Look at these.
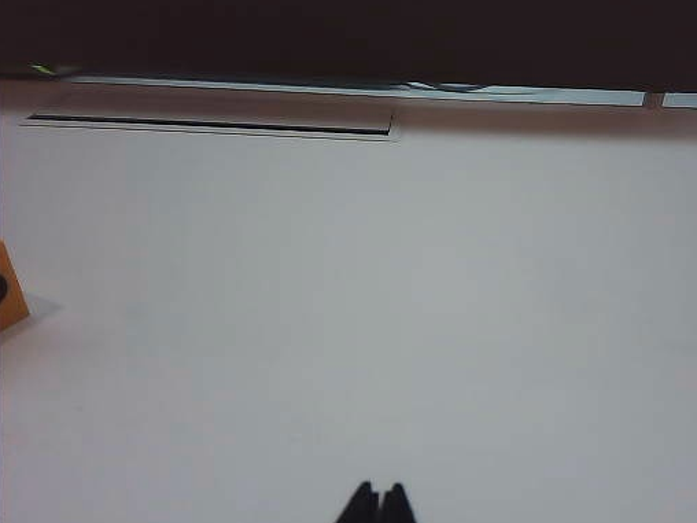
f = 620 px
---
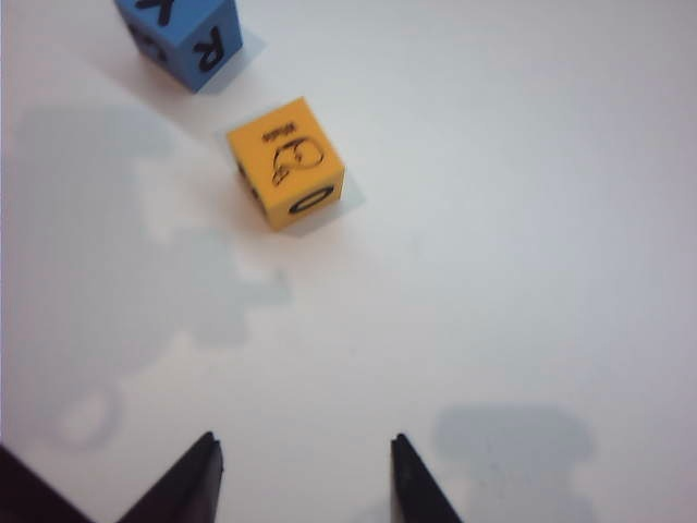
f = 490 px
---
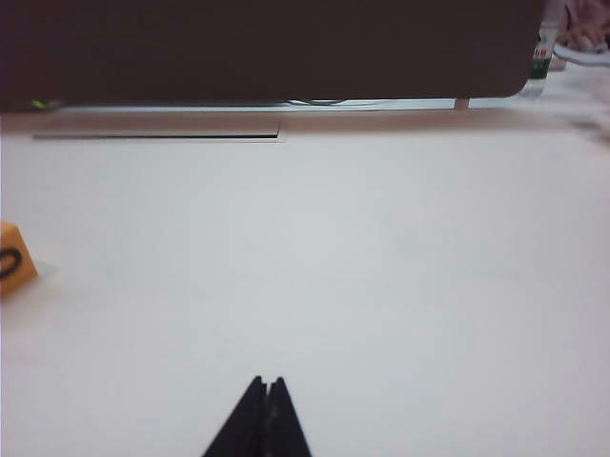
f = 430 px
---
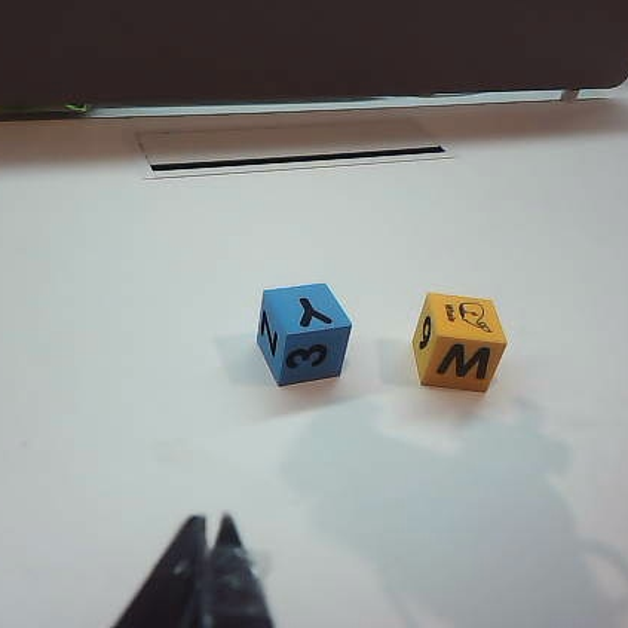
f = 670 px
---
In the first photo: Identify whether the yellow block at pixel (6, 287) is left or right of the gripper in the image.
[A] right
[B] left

[B]

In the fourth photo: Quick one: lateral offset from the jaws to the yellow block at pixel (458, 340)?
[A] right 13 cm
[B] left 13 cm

[A]

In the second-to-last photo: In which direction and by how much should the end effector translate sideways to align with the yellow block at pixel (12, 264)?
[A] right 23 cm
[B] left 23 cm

[B]

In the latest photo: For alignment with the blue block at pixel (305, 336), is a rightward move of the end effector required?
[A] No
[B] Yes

[B]

